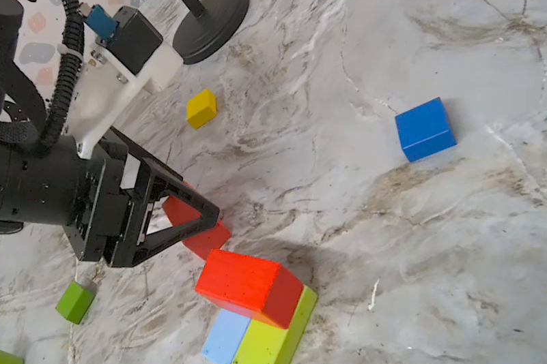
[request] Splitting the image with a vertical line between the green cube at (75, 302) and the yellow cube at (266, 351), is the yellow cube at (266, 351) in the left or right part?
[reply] right
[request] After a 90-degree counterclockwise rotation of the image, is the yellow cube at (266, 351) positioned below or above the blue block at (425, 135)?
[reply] below
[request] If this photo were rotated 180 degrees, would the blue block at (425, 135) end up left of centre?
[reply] yes
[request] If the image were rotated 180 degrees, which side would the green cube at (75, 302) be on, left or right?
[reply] right
